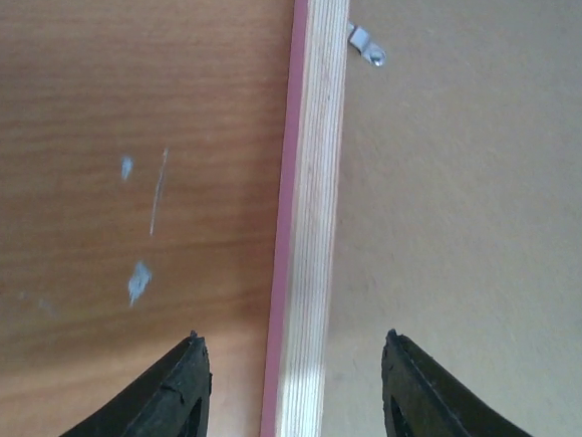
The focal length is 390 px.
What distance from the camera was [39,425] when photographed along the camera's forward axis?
0.119m

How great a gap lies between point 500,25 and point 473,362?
14.6 cm

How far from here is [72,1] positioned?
0.129 metres

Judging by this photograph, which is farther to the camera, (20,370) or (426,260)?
(426,260)

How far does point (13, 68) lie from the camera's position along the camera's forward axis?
0.123m

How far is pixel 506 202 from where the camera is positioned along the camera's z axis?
0.168m

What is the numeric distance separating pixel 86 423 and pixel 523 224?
0.573ft

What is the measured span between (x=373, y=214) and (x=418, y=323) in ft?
0.153

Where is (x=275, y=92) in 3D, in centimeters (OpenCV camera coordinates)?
(-0.6, -4.6, 14.5)

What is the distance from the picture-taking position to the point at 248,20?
0.144 metres

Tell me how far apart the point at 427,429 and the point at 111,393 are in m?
0.101

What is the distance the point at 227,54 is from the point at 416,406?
0.411 feet

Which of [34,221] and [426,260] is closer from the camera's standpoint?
[34,221]

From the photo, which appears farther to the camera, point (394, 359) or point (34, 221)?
point (34, 221)

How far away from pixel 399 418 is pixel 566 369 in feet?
0.438

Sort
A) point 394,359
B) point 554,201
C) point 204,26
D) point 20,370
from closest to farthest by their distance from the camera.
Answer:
point 394,359 → point 20,370 → point 204,26 → point 554,201

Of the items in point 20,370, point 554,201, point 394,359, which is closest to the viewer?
point 394,359

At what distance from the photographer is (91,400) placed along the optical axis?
12.3 cm

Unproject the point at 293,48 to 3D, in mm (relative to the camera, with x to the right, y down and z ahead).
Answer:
(1, -63, 146)

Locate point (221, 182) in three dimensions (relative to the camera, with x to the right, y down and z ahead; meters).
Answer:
(-0.024, -0.013, 0.138)

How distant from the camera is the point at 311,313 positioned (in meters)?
0.136

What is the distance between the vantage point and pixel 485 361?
0.160 m

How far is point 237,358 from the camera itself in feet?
0.443
